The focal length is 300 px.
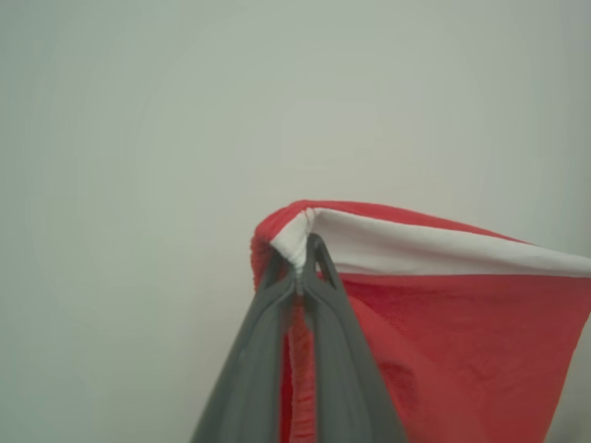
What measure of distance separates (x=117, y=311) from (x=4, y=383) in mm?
95

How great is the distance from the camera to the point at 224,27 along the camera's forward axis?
0.30m

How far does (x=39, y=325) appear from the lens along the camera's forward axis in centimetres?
20.4

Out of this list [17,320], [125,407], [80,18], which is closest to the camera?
[17,320]

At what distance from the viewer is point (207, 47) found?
0.27 meters

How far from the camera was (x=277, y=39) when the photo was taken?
313mm

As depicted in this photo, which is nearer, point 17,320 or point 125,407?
point 17,320

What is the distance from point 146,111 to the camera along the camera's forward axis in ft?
0.70

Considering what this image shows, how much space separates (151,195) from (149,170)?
1.8 cm

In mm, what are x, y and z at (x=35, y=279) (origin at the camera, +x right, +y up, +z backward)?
(-184, -41, -200)

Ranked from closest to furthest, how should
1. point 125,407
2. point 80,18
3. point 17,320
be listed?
point 17,320 → point 125,407 → point 80,18

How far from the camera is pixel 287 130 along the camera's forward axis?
267mm

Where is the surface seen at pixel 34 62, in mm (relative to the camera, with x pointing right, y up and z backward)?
(-178, 109, -195)

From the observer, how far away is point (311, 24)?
32.4 cm

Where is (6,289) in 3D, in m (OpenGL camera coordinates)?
(-0.202, -0.047, -0.195)

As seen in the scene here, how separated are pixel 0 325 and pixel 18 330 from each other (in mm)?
12

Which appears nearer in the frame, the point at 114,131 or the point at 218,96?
the point at 114,131

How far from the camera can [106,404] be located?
0.22 m

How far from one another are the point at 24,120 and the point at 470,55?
0.49 meters

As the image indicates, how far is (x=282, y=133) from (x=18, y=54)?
20.2 centimetres

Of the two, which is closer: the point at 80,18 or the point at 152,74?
the point at 152,74

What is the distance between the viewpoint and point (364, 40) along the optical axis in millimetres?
344

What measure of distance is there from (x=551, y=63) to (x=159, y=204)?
594 millimetres
